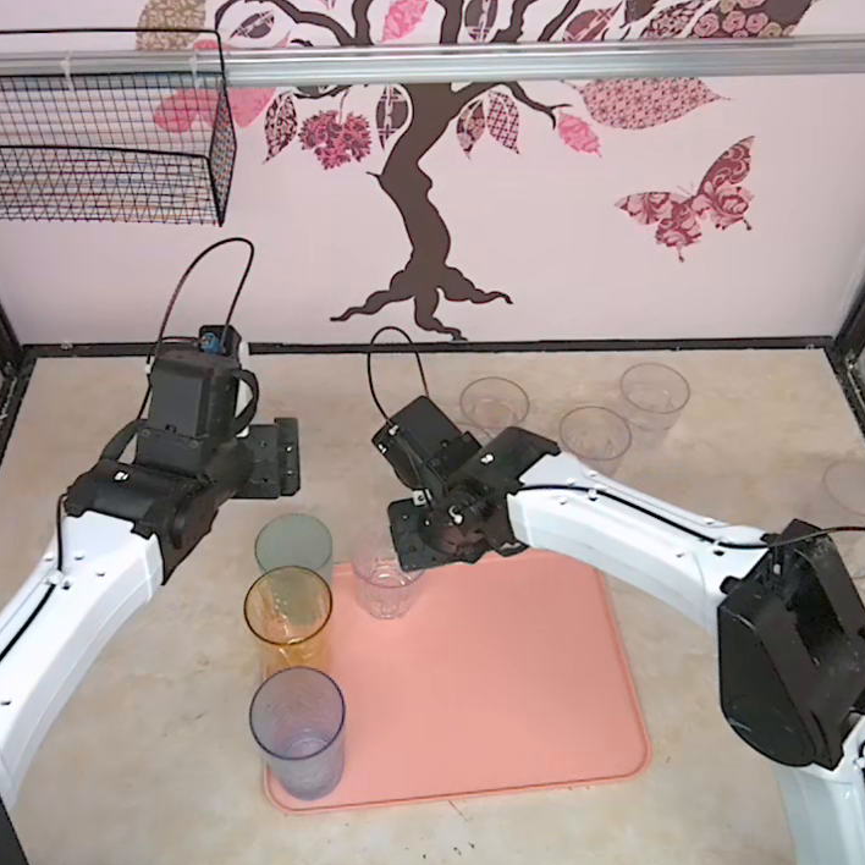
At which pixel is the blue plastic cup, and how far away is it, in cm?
(297, 710), 80.8 cm
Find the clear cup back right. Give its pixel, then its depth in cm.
(648, 400), 112.7 cm
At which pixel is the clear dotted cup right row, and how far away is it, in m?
(861, 490), 1.007 m
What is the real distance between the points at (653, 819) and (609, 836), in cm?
4.7
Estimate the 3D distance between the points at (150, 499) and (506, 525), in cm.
26.0
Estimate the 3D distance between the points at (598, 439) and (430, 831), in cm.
50.2
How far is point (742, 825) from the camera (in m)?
0.842
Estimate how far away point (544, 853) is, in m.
0.824
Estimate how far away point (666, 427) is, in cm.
109.0
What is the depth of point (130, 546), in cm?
54.3
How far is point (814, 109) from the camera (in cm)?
103.1
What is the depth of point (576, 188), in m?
1.099
